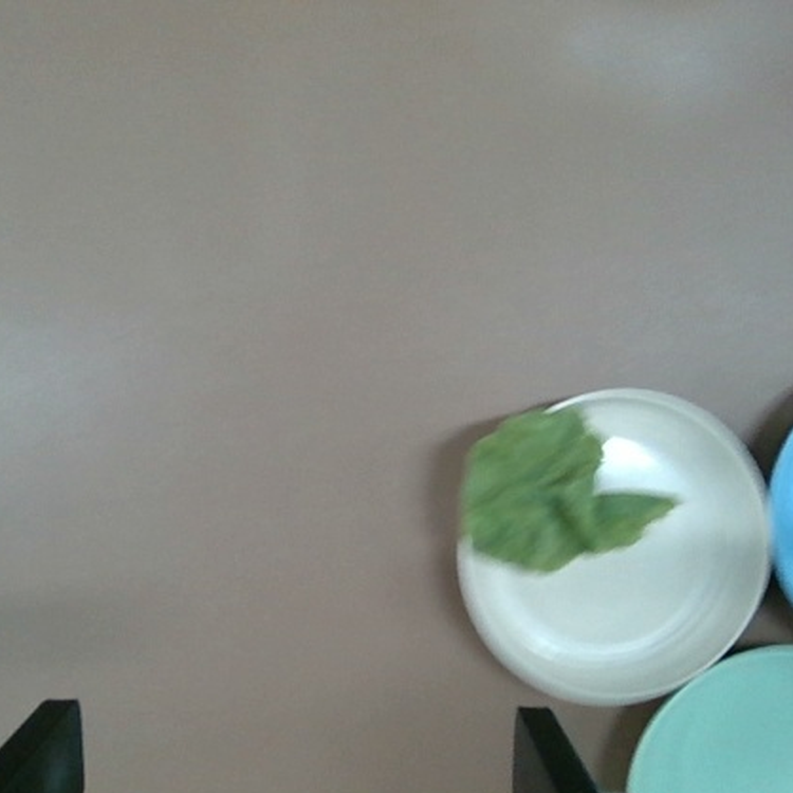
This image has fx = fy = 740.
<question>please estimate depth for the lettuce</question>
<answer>~46.2 centimeters</answer>
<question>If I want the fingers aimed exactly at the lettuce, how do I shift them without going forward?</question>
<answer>Right by 13.2 centimeters and up by 1.9 centimeters</answer>
